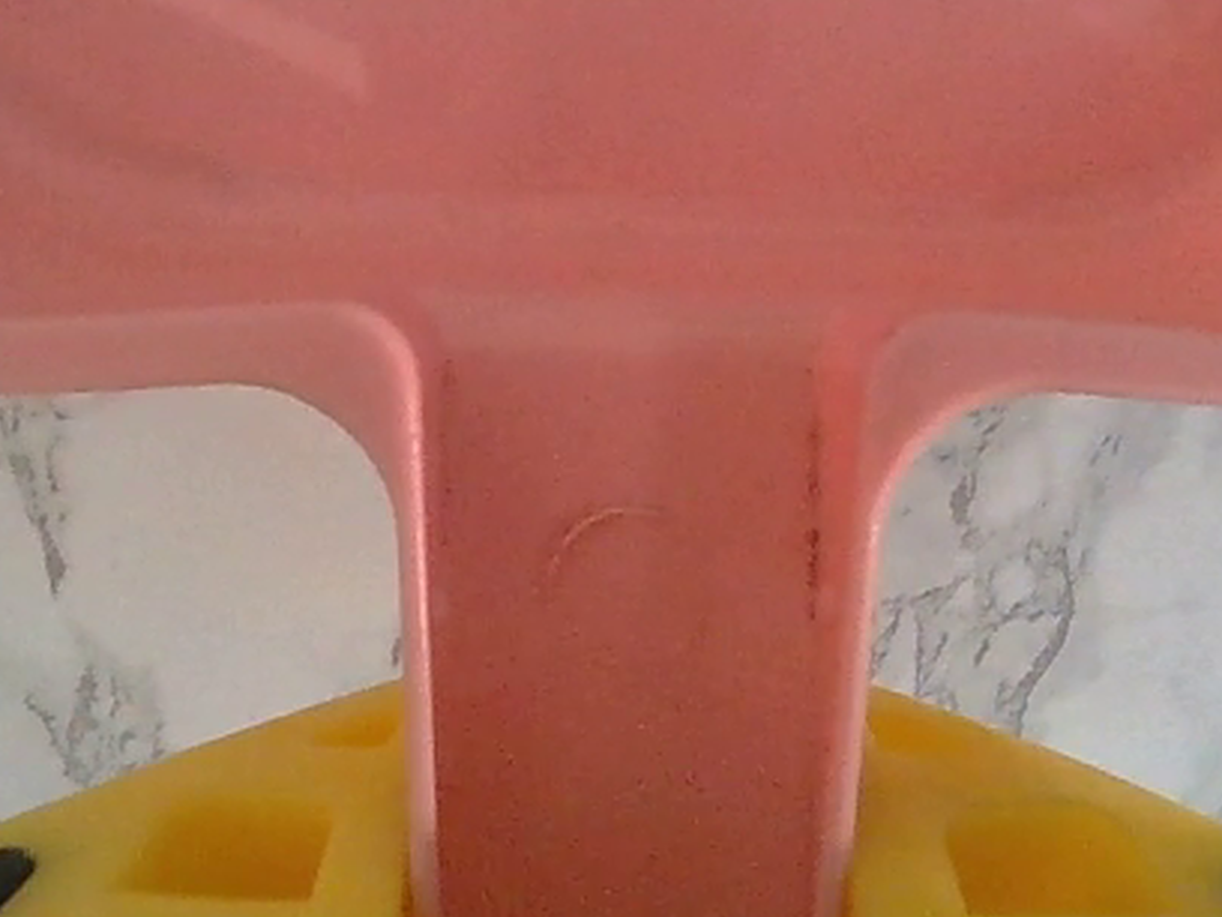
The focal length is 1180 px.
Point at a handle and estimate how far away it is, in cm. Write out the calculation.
Pixel: (636, 633)
Endpoints: (411, 704), (861, 704)
Span in pixels = 861 - 411 = 450 px
Physical span ≈ 2.5 cm
Distance = focal length * physical span / span in pixels = 1180 * 2.5 / 450 = 6.6 cm
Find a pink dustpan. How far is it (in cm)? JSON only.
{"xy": [642, 133], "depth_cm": 9.2}
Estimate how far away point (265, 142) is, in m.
0.09
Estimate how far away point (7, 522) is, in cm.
12.0
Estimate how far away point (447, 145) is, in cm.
9.1
